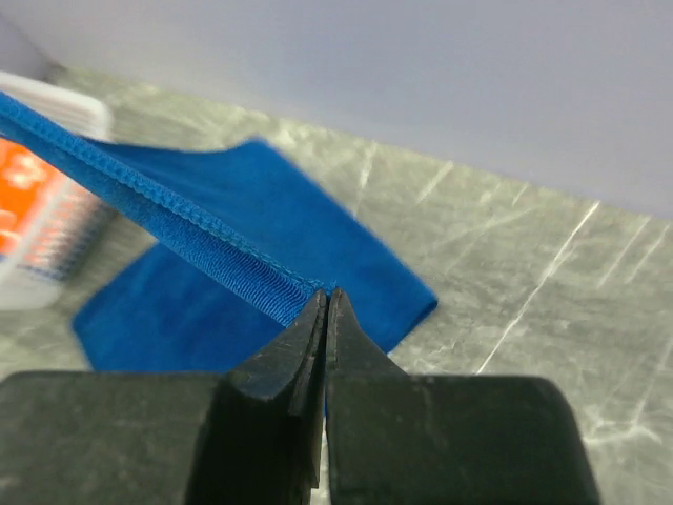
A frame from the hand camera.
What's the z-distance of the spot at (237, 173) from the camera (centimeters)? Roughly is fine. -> Somewhere near 47 cm.
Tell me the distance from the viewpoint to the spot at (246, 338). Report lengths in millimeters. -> 419 mm.
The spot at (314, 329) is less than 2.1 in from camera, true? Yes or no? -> no
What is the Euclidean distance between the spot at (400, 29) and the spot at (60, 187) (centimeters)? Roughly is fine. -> Estimated: 35 cm.
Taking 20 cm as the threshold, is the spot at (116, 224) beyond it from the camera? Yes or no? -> yes
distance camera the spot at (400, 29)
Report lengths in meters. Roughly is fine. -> Close to 0.34 m.
